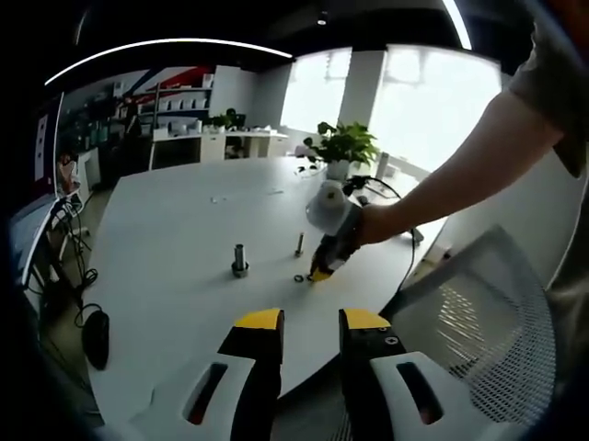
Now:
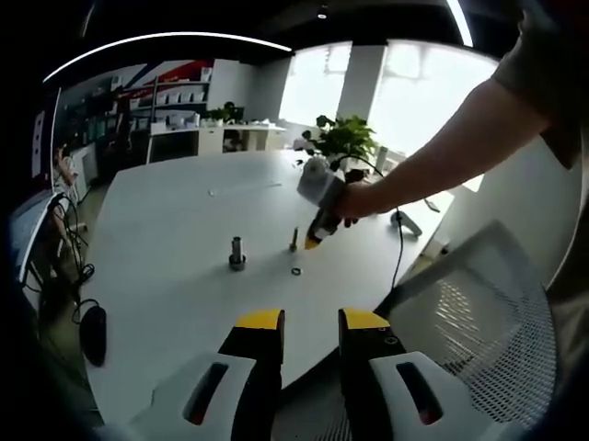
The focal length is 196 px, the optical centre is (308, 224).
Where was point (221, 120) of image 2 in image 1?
[223, 127]
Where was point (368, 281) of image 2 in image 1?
[371, 287]
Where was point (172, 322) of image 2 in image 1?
[175, 327]
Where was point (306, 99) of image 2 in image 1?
[308, 106]
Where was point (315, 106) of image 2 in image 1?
[316, 112]
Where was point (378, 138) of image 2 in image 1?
[379, 144]
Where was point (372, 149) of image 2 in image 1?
[373, 155]
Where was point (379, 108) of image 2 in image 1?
[380, 114]
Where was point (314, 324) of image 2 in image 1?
[317, 330]
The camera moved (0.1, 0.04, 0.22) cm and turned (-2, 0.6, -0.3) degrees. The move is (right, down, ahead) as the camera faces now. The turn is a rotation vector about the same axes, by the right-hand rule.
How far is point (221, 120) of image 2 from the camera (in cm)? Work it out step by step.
In image 1: (223, 127)
Lens distortion: too large to triangulate
Depth ≈ 288.9 cm
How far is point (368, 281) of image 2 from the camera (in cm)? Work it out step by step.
In image 1: (371, 287)
Lens distortion: small
Without the rotation = (371, 287) rotated by (2, -0.6, 0.3) degrees = (368, 280)
Shift in y = 280 − 281 = -1 px, too small to triangulate
Depth ≈ 39.9 cm
